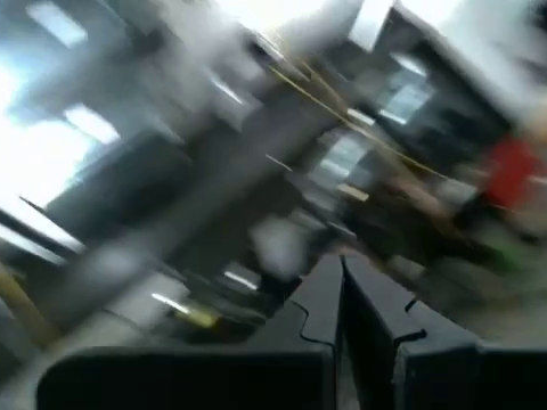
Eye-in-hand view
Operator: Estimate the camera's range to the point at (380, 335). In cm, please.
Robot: Its depth is about 6.6 centimetres.
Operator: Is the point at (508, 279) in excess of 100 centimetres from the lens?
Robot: yes
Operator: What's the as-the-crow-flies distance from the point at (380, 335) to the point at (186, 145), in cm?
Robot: I'd say 333.4 centimetres.
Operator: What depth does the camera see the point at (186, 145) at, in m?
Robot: Looks like 3.268 metres.
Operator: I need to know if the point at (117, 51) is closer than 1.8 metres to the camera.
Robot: no
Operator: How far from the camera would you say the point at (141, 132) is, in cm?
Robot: 307.0 centimetres or so.
